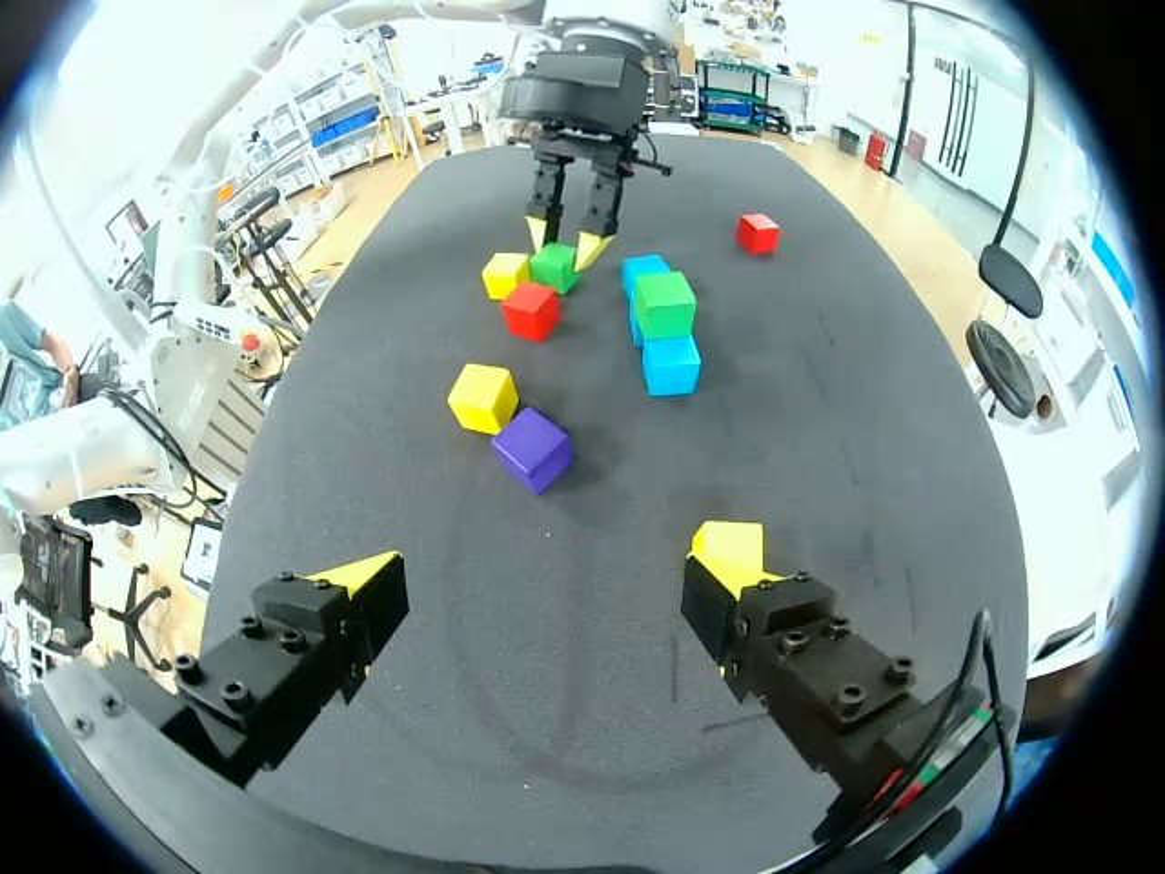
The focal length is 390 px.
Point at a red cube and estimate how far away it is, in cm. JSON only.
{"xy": [532, 310], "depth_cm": 25.6}
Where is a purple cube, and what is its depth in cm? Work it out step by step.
Position in the image: (532, 445)
Edge pixels: (512, 470), (556, 426)
Size in pixels = √((556 - 512)² + (470 - 426)²) = 62 px
Physical size ≈ 3.2 cm
Distance from the camera = focal length · physical size / size in pixels = 390 · 3.2 / 62 = 20.1 cm
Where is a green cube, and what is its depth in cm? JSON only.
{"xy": [665, 301], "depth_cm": 20.4}
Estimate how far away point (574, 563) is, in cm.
19.2
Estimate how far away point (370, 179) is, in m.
2.901
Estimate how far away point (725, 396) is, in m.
0.235
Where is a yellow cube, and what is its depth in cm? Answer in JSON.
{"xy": [483, 399], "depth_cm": 21.7}
